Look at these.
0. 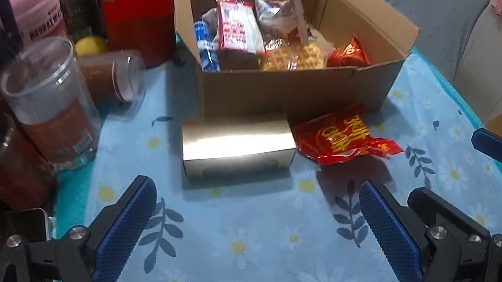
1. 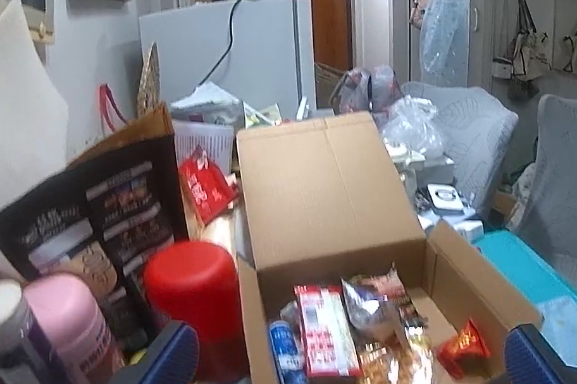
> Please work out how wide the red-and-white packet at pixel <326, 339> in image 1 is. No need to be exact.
about 0.05 metres
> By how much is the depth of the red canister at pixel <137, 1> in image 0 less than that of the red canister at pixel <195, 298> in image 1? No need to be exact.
0.08 metres
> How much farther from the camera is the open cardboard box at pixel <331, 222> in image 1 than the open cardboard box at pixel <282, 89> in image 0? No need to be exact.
0.29 metres
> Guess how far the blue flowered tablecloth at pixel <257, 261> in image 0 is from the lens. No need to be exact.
about 0.18 metres
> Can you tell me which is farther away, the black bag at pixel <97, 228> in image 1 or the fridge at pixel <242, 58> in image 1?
the fridge
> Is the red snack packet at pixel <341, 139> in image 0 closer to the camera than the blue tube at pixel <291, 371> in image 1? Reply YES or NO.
YES
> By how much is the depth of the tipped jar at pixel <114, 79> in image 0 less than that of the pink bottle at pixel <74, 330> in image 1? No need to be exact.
0.05 metres
